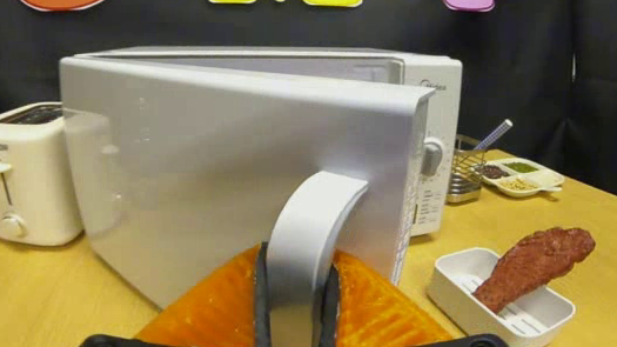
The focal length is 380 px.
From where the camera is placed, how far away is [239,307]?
105mm

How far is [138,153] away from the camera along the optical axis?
7.88 inches

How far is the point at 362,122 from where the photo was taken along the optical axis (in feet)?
0.415

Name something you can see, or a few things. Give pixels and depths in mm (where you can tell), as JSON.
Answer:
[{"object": "white tray", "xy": [525, 328]}, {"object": "divided dish", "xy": [522, 177], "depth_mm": 601}, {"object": "white toaster", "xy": [22, 187], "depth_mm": 312}]

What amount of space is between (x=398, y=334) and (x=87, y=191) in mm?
286

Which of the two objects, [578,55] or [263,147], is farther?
[578,55]

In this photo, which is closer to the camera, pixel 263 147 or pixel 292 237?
pixel 292 237

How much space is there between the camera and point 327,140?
0.441 ft

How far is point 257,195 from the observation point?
6.18 inches

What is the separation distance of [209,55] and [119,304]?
10.56 inches

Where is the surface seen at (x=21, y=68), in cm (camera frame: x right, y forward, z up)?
(-57.8, 56.6, 19.9)

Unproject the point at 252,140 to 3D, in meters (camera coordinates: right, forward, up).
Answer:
(-0.023, 0.150, 0.015)

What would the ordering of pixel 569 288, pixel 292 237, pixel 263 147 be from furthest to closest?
1. pixel 569 288
2. pixel 263 147
3. pixel 292 237

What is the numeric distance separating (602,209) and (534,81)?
1.954 ft

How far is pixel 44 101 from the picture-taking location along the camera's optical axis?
0.607 metres

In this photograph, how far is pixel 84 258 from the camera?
35.4 centimetres

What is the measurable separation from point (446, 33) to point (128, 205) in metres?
0.826

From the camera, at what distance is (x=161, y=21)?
25.20 inches
